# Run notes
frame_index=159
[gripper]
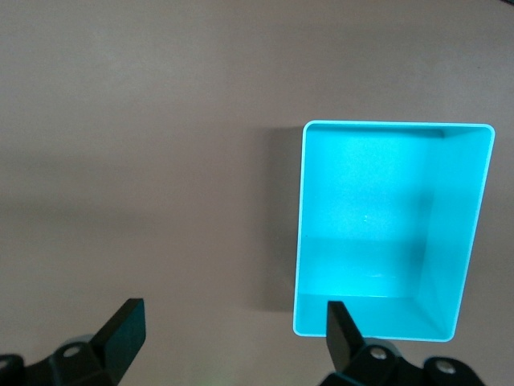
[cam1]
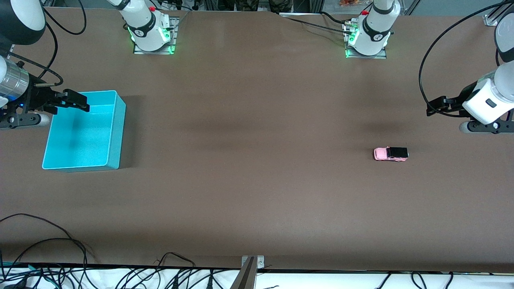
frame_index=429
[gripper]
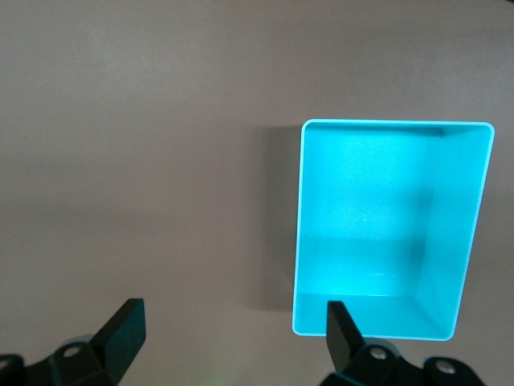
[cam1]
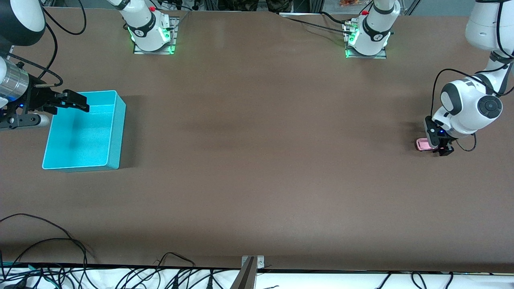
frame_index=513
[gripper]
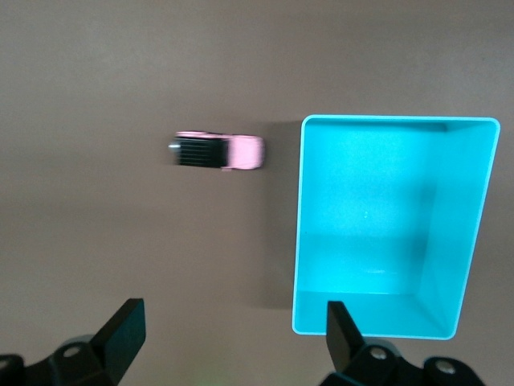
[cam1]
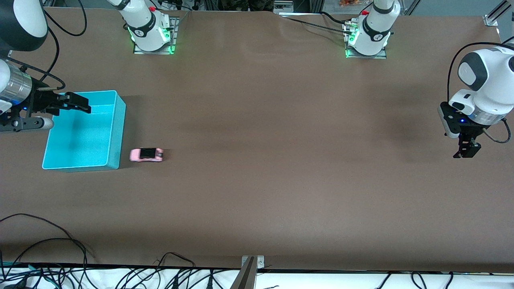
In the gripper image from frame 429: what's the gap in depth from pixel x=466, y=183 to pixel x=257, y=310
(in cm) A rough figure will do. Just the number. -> 17
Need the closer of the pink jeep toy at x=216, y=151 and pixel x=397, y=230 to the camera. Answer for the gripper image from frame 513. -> pink jeep toy at x=216, y=151
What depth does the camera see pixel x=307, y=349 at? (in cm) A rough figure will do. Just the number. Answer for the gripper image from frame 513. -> 59
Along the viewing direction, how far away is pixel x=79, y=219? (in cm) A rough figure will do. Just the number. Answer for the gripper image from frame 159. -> 55
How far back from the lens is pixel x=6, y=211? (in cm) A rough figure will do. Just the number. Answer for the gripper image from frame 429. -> 56
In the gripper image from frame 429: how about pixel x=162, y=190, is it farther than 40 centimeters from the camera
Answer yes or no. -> yes
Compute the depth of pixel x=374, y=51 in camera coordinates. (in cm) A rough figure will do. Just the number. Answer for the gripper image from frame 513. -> 46
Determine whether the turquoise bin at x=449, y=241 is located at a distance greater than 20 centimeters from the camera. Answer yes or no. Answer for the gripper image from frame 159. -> yes
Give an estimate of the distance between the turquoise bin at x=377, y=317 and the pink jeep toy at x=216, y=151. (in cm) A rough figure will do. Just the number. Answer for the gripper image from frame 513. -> 35
